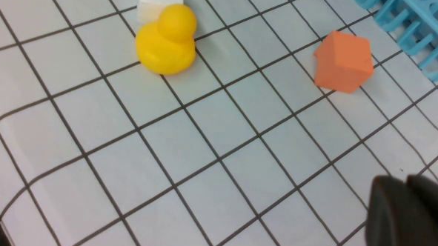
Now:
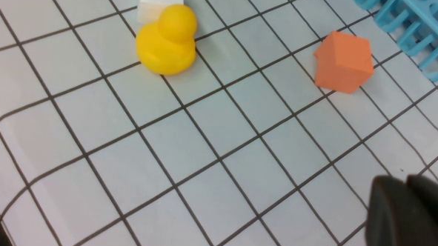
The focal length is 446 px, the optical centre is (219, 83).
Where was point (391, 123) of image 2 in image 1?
[391, 123]
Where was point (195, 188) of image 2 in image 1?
[194, 188]
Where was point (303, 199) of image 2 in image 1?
[303, 199]
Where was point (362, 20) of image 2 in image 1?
[362, 19]
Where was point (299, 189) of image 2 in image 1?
[299, 189]
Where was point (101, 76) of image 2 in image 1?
[101, 76]
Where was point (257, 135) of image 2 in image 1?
[257, 135]
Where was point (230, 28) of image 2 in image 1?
[229, 28]
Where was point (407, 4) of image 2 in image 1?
[408, 4]
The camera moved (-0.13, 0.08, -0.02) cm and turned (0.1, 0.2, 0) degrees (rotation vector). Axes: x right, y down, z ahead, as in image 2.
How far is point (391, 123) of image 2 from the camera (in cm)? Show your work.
Same point in image 1: (391, 123)
Lens distortion: small
Without the rotation = (391, 123) rotated by (-0.1, -0.2, 0) degrees = (389, 124)
Disparity in x = 389 - 391 = -2 px, too small to triangulate
Depth ≈ 38.9 cm
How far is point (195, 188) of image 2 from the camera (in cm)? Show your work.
Same point in image 1: (194, 188)
Lens distortion: small
Without the rotation = (194, 188) rotated by (-0.1, -0.2, 0) degrees = (192, 189)
Disparity in x = 192 - 195 = -3 px, too small to triangulate
Depth ≈ 31.0 cm
